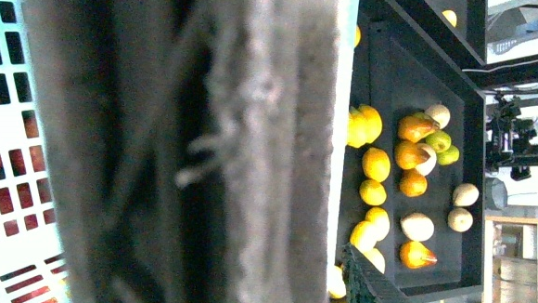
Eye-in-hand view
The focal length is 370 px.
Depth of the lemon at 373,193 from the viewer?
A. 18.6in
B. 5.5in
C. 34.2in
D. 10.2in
C

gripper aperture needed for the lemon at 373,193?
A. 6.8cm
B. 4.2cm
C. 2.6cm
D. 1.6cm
A

